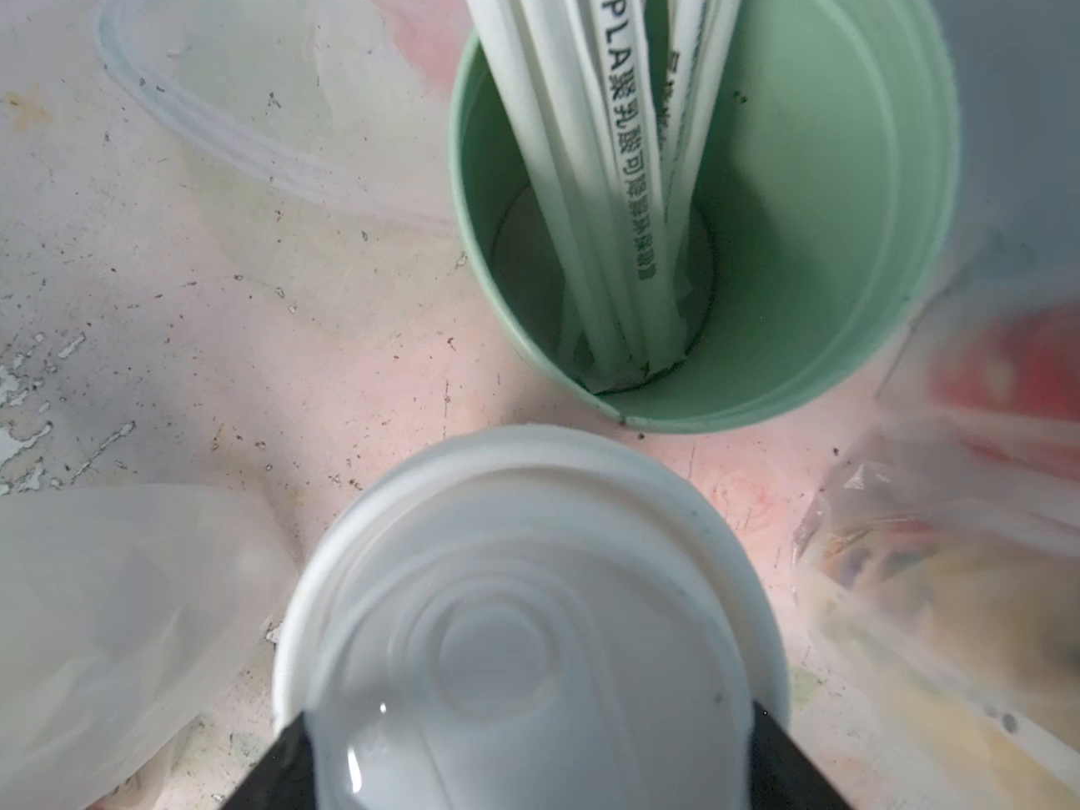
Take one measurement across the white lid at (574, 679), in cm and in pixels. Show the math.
Physical size ≈ 6.5 cm
Endpoints: (312, 679), (746, 679)
Apparent size = 746 - 312 = 434 px
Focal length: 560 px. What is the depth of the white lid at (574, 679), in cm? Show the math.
Depth = focal length · physical size / apparent size = 560 · 6.5 / 434 = 8.4 cm
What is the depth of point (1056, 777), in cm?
13.7
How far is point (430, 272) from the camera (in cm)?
27.7
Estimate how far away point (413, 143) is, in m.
0.273
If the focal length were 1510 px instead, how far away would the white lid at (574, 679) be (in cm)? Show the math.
Depth = focal length · physical size / apparent size = 1510 · 6.5 / 434 = 22.6 cm
